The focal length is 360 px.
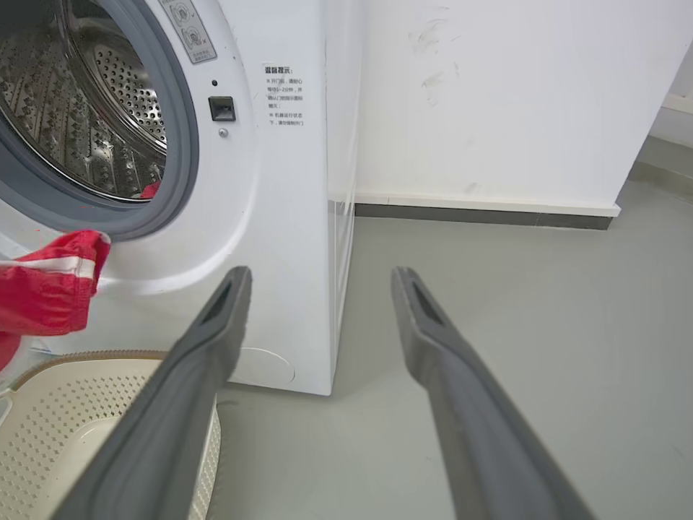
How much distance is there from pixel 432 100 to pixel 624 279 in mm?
605

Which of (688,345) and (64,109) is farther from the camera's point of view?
(688,345)

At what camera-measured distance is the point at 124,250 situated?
44.6cm

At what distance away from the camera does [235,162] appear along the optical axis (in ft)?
1.141

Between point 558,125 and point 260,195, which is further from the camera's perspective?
point 558,125

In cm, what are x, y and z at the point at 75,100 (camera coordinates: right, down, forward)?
(-52.6, -31.2, 63.0)

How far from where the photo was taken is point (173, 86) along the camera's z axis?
12.00 inches

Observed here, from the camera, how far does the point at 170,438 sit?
2.36 inches

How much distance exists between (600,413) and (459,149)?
626 millimetres

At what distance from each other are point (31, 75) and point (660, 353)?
1212mm

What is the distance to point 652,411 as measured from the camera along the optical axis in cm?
60.5

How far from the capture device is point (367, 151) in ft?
3.076

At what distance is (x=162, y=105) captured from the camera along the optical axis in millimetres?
315

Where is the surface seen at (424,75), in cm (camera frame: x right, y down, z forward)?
(17.4, -41.9, 81.4)

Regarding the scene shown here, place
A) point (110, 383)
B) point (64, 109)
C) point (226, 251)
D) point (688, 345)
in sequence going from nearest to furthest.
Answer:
point (226, 251) < point (110, 383) < point (64, 109) < point (688, 345)

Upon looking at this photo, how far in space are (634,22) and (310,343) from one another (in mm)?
894

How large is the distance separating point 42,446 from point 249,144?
54.7 centimetres

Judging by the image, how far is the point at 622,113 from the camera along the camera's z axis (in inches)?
32.80

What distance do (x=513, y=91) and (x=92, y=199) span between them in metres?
0.867

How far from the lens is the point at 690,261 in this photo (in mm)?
903

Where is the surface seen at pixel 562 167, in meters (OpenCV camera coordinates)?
(0.534, -0.229, 0.919)

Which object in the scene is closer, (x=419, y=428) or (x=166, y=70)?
(x=166, y=70)

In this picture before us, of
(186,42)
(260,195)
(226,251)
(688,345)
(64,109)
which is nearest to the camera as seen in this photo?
(186,42)
